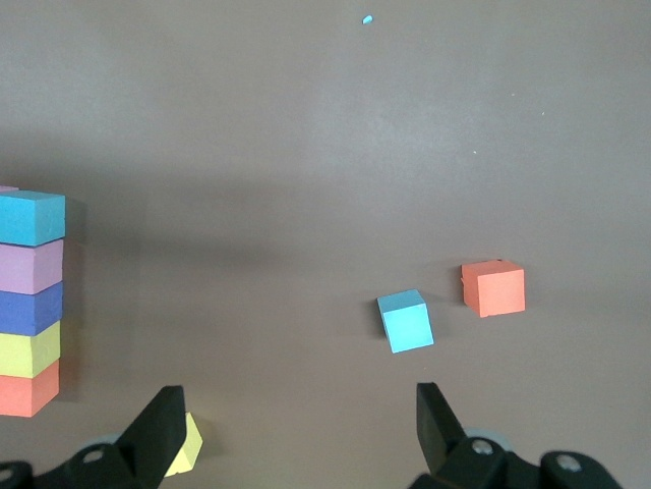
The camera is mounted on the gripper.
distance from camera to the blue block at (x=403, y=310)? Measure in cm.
Roughly 52.3 centimeters.
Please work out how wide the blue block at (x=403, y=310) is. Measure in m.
Looks like 0.060 meters.
